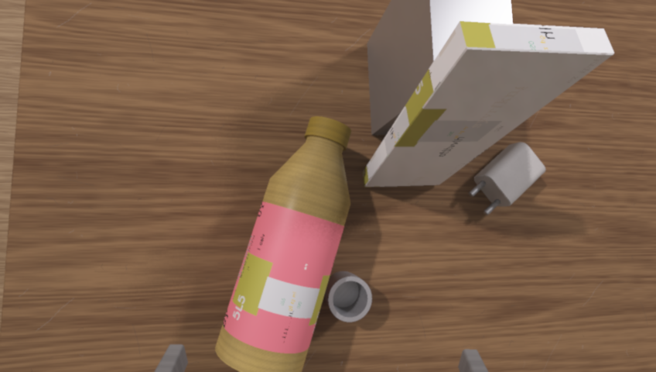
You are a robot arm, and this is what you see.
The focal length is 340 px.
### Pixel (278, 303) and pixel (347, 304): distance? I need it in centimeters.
7.6 centimeters

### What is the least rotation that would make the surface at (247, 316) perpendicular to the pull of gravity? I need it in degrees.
33°

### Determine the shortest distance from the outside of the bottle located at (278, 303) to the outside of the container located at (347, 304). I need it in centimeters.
0.4 centimeters

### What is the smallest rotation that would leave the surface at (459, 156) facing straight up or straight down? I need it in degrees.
75°

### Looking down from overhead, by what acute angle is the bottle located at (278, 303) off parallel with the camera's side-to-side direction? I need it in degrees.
73°

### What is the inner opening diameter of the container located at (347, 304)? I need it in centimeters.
2.4 centimeters

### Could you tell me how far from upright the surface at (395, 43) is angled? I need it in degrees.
0°

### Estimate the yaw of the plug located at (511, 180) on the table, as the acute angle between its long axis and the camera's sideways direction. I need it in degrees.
40°

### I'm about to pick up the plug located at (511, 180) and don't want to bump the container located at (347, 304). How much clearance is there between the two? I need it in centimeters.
10.8 centimeters

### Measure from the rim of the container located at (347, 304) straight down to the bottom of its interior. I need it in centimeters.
2.2 centimeters

